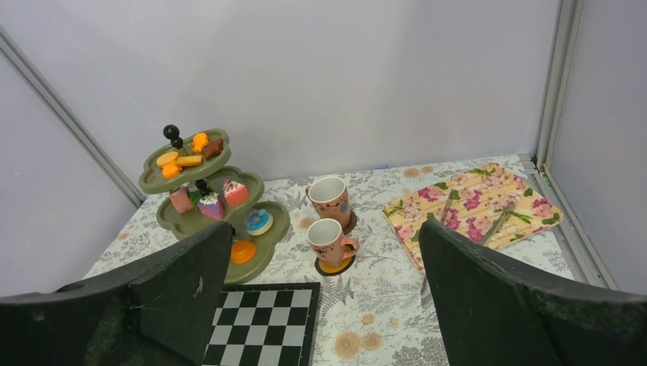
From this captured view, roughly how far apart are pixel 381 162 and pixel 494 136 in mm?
274

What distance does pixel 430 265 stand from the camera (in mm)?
134

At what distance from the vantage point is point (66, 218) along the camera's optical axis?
0.881 m

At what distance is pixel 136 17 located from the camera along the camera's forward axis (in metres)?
0.702

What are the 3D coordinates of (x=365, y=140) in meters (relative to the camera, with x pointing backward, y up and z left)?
(-0.837, 0.117, -0.097)

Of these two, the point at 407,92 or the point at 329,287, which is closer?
the point at 329,287

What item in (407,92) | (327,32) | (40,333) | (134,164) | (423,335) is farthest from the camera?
(134,164)

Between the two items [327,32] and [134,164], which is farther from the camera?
[134,164]

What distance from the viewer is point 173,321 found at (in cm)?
9.4

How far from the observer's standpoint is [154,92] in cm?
82.5

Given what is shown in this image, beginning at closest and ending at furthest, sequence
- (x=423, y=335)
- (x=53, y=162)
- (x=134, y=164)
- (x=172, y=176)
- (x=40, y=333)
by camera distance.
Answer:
(x=40, y=333) < (x=423, y=335) < (x=172, y=176) < (x=53, y=162) < (x=134, y=164)

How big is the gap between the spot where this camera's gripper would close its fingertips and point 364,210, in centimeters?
63.4

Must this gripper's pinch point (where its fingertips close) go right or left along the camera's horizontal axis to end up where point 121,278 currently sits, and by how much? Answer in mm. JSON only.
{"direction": "left", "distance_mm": 51}

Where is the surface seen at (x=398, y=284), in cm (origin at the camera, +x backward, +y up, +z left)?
(-60.8, -18.1, -13.3)

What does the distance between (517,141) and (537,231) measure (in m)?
0.264

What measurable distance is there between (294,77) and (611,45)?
1.856 feet

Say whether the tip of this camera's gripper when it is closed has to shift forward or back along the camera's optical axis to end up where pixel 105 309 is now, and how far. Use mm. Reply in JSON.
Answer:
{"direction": "back", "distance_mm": 83}

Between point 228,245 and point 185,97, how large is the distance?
787 millimetres

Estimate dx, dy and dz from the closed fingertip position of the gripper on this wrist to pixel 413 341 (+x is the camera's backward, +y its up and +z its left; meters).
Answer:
(-0.377, -0.230, -0.140)

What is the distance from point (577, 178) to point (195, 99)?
0.860m

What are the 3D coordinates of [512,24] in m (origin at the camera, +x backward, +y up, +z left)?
(-0.616, 0.306, -0.350)

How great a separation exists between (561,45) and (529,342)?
28.86 inches

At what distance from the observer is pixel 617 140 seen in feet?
1.655

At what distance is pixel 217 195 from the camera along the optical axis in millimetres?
684

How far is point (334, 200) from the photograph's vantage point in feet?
2.188

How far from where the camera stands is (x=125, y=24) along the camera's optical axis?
716mm

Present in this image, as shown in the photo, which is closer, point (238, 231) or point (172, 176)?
point (172, 176)
